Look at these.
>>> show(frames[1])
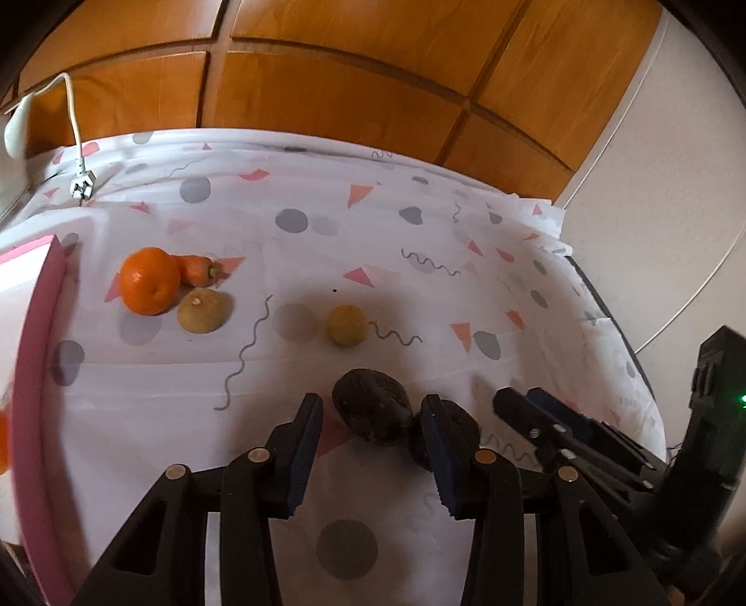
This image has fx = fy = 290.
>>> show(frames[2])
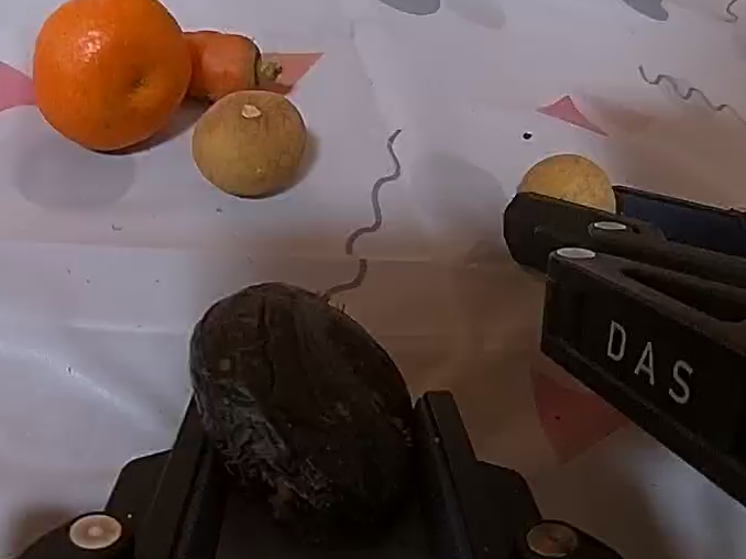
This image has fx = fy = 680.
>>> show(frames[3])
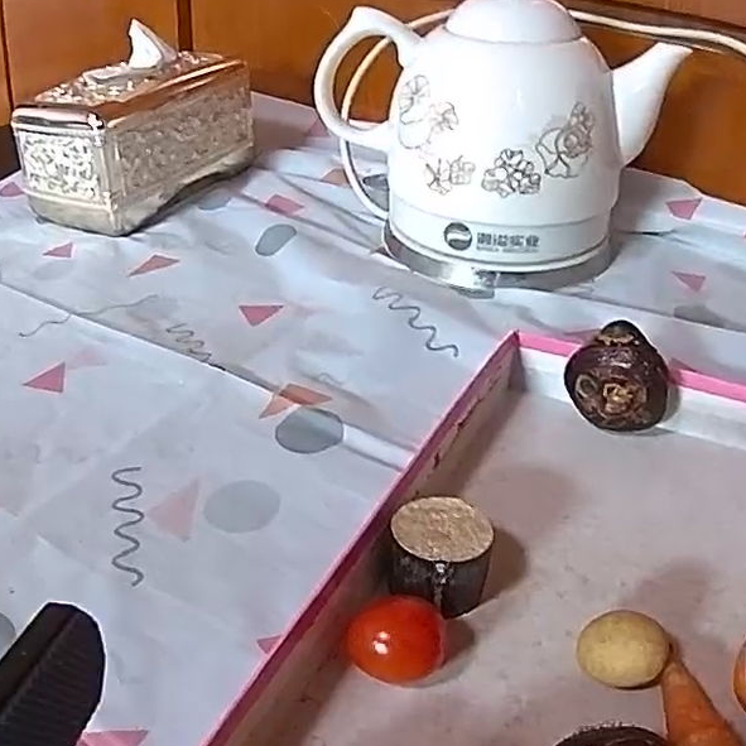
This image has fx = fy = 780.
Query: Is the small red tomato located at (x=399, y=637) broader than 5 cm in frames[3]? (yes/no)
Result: No.
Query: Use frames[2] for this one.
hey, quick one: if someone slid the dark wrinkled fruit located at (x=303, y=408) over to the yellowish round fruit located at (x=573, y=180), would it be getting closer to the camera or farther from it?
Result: farther
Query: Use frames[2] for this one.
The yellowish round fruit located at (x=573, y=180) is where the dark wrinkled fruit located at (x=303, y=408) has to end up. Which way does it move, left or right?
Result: right
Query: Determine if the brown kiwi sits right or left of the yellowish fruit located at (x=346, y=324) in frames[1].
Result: left
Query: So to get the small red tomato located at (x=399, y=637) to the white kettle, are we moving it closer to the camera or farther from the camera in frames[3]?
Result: farther
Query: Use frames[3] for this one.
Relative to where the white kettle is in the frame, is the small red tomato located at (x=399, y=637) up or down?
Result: down
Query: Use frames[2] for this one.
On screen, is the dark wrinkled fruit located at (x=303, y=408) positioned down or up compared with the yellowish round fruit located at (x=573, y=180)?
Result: down
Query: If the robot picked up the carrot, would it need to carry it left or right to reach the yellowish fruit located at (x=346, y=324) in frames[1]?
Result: right
